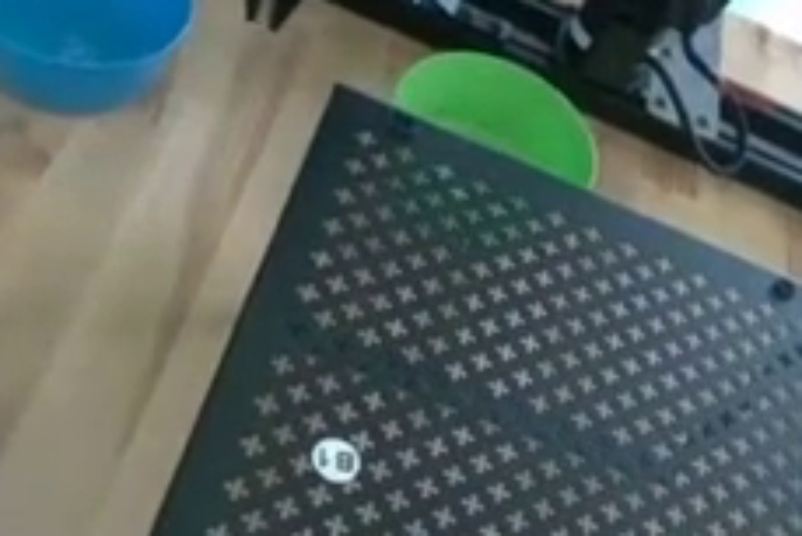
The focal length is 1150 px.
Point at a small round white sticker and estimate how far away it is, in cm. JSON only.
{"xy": [334, 457], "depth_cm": 35.6}
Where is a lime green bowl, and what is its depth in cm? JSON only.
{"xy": [474, 92], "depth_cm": 66.0}
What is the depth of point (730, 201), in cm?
74.4
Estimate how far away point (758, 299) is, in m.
0.468
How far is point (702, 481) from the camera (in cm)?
40.7
